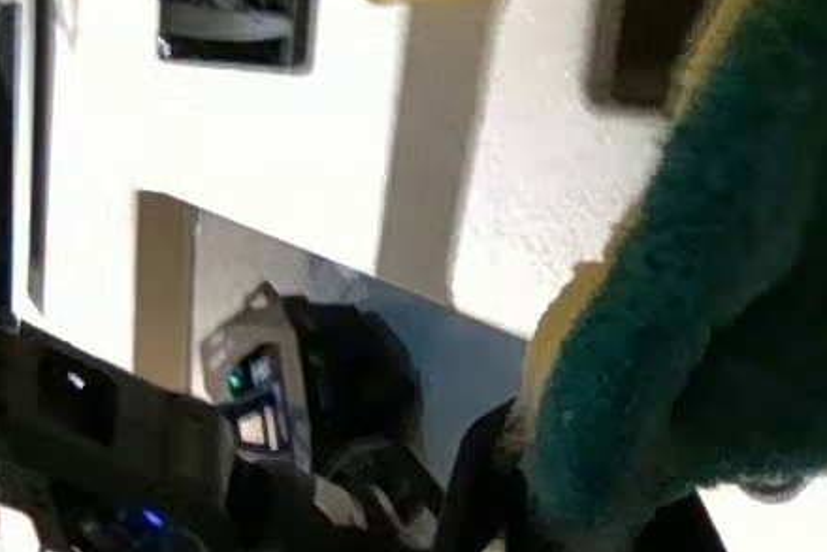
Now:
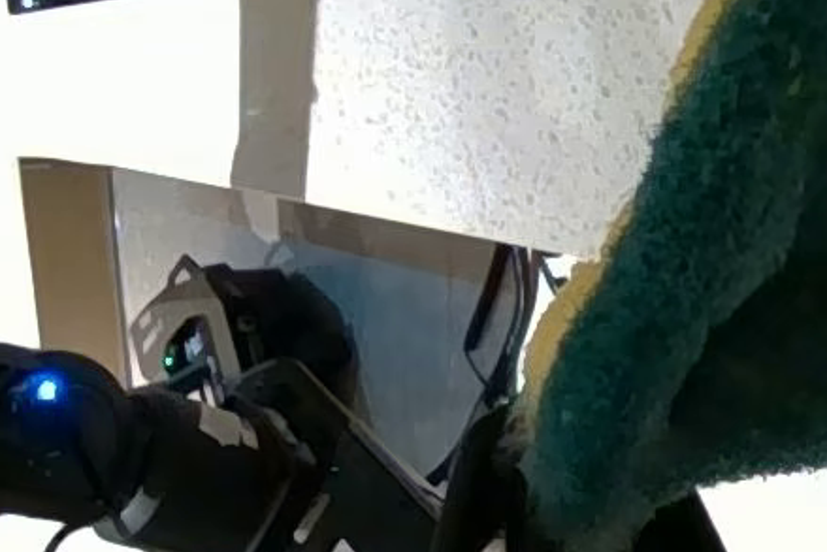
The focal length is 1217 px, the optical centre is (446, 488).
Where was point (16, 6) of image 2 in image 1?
[163, 52]
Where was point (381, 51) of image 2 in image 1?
[552, 187]
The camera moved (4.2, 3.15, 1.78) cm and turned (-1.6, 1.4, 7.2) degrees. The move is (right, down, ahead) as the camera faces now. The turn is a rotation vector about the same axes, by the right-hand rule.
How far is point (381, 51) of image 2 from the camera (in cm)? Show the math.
Same point in image 1: (552, 187)
Lens distortion: small
With the camera's turn undone = (552, 187) rotated by (1.6, -1.4, -7.2) degrees = (482, 142)
Shift in x = 482 − 381 = 101 px
Pixels from centre = 482 − 446 = 36 px
Depth = (focal length × move right − pixels from centre × move ahead) ÷ shift = (1217 × 4.2 − 36 × 1.78) ÷ 101 = (5111.4 − 64.08) ÷ 101 = 5047.32 ÷ 101 = 50.0 cm
